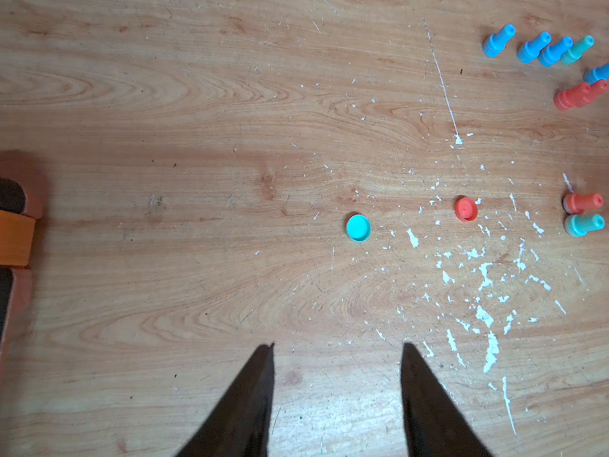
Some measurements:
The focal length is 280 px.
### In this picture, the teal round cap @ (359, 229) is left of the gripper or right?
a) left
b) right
b) right

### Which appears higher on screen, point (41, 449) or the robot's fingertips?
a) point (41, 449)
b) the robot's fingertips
b) the robot's fingertips

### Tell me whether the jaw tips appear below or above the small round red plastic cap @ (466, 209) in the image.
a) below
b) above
a) below

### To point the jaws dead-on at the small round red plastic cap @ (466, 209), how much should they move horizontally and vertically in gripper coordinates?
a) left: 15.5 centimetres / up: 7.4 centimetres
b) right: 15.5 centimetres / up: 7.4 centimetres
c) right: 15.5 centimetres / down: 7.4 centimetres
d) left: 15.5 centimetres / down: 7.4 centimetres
c) right: 15.5 centimetres / down: 7.4 centimetres

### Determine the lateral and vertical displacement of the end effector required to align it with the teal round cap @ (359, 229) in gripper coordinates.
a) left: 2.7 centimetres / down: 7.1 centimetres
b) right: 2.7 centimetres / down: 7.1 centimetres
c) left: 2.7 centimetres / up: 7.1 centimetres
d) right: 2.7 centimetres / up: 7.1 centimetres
b) right: 2.7 centimetres / down: 7.1 centimetres

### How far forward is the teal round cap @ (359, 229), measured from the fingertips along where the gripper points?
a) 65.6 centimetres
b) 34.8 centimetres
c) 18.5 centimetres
c) 18.5 centimetres

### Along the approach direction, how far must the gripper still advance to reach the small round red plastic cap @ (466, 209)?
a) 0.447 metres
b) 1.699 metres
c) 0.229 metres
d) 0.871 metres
c) 0.229 metres

